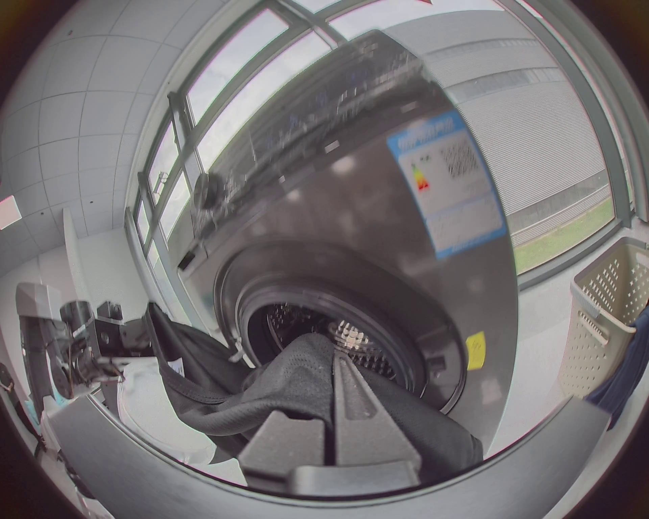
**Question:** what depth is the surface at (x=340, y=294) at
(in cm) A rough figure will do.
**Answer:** 19 centimeters from the camera.

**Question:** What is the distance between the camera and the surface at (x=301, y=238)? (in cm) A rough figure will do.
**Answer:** Close to 18 centimeters.

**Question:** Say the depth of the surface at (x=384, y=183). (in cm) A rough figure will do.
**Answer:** Close to 13 centimeters.

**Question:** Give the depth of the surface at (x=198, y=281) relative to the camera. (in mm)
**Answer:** The surface at (x=198, y=281) sits about 315 millimeters away.

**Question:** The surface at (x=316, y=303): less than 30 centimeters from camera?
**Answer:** Yes

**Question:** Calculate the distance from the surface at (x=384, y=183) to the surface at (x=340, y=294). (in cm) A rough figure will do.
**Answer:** They're about 12 centimeters apart.

